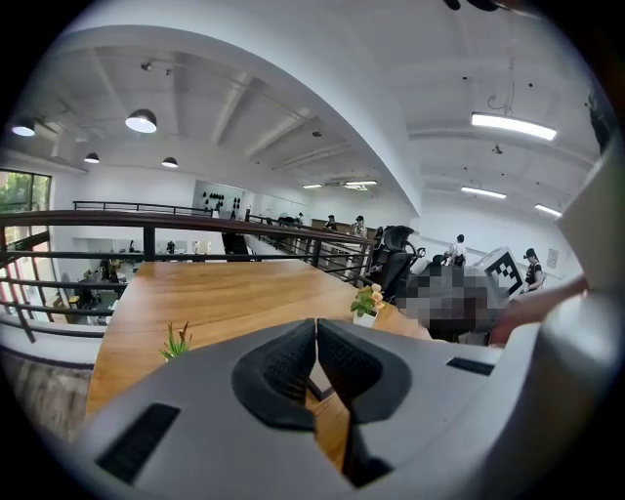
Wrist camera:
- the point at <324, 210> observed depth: 5.819 meters
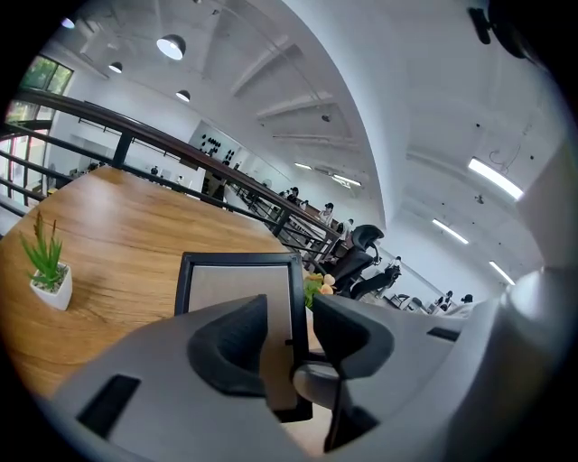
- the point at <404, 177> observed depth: 2.767 meters
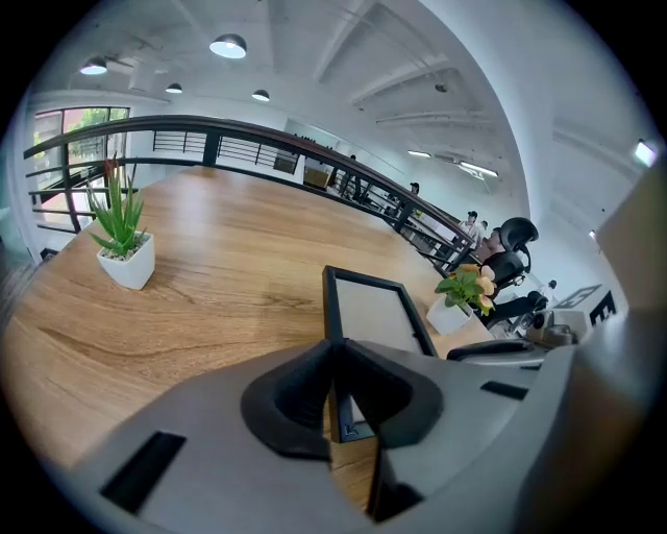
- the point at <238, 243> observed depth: 0.232 meters
